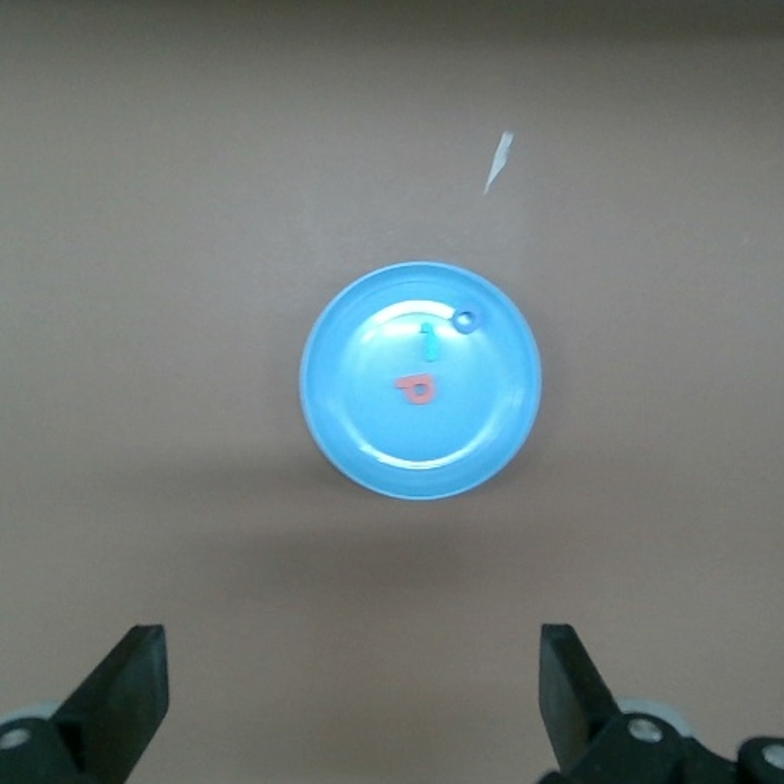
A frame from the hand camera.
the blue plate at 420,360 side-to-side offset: 3.1 cm right
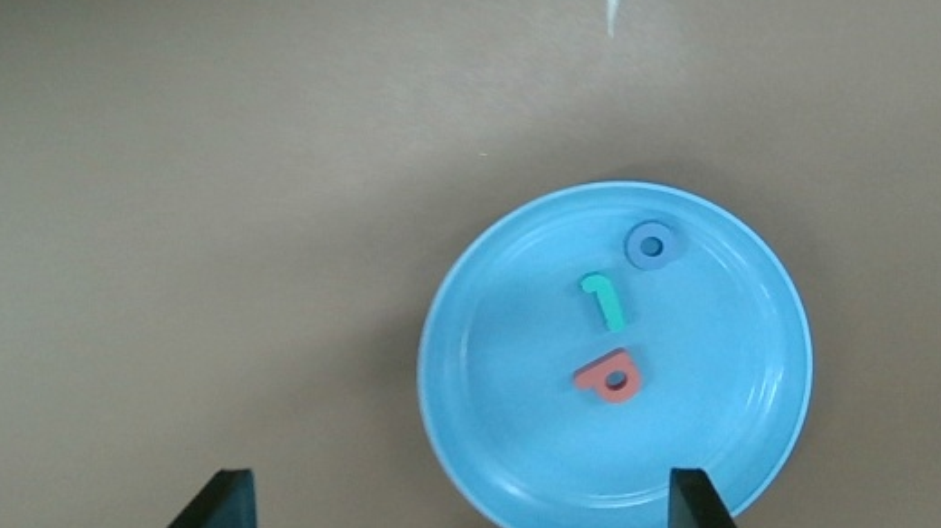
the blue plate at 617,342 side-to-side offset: 6.7 cm right
